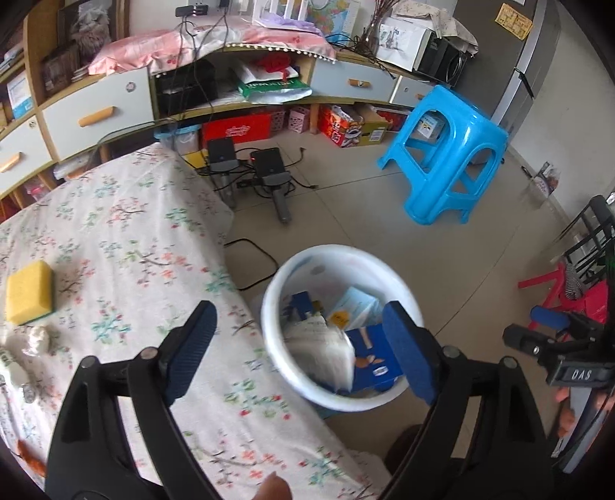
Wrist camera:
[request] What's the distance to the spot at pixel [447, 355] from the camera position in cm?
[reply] 6.5cm
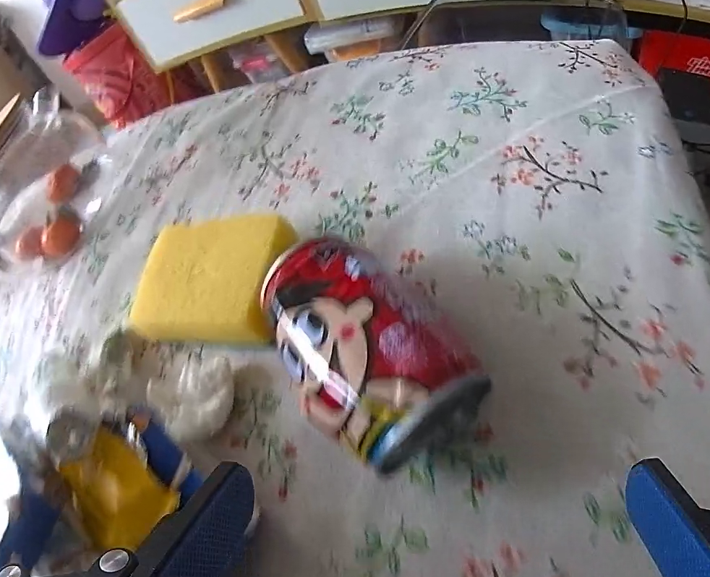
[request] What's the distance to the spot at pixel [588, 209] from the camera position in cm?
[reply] 18.7cm
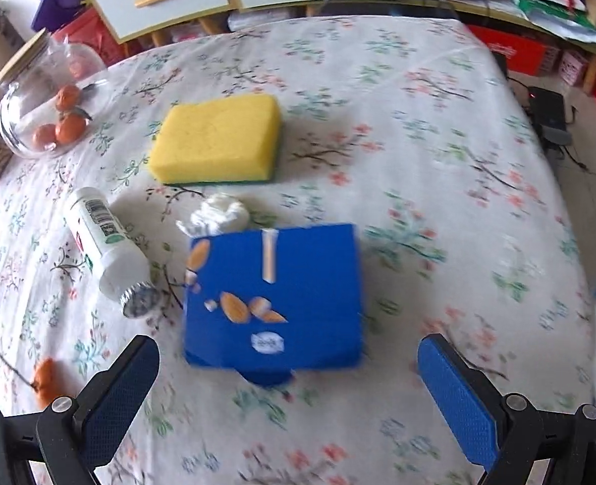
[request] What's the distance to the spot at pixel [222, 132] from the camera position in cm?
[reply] 18.6cm
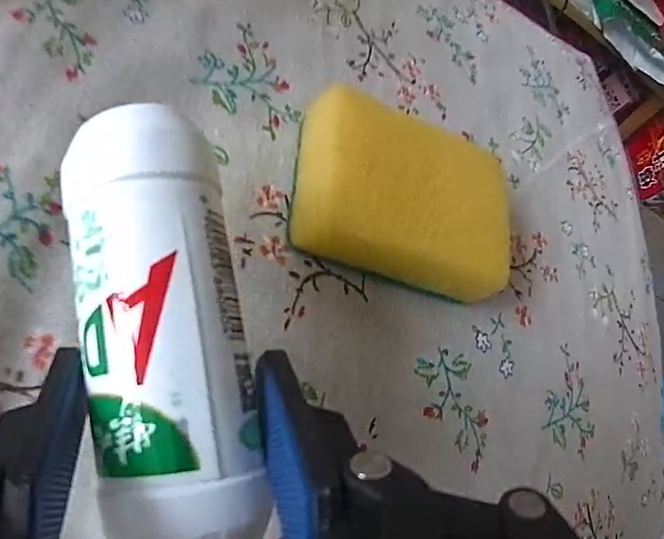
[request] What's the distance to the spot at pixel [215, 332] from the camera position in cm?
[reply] 10.4cm
